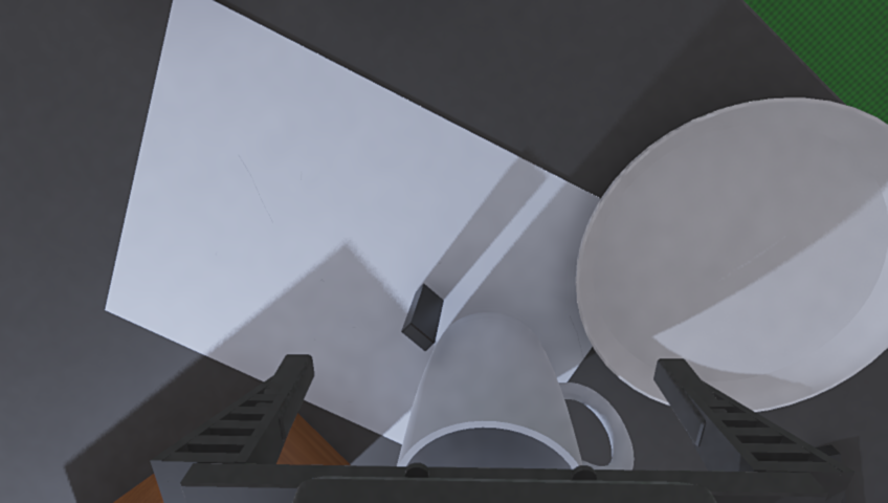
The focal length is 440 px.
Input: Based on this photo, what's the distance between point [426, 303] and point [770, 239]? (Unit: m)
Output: about 0.196 m
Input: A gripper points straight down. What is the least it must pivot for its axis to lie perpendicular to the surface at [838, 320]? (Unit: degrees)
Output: about 0 deg
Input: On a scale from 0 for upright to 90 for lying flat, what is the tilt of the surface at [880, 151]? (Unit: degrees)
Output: about 48 deg
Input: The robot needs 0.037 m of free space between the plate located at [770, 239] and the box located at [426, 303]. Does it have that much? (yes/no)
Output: yes
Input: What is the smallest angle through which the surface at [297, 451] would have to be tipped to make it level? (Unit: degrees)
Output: about 90 deg
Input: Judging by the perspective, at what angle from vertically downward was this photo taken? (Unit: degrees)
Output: about 20 deg
